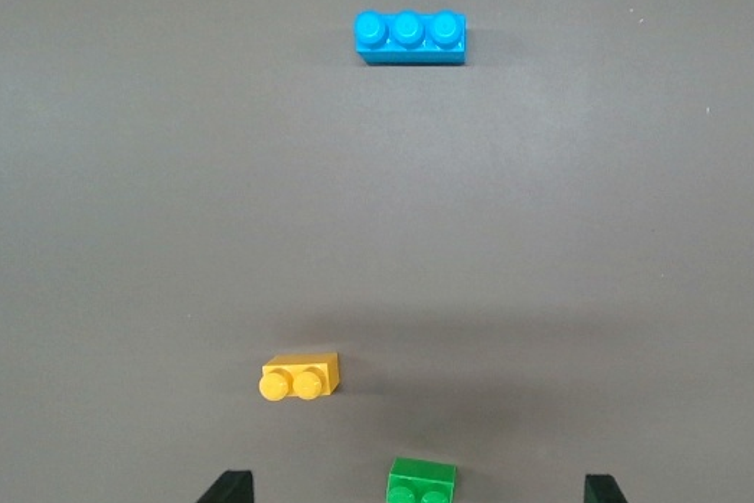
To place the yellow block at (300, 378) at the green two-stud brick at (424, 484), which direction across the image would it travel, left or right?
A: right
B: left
A
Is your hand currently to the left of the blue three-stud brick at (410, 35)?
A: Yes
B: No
B
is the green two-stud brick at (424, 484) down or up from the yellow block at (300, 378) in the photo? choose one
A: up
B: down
B
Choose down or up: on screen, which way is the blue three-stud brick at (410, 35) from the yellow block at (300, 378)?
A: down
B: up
B
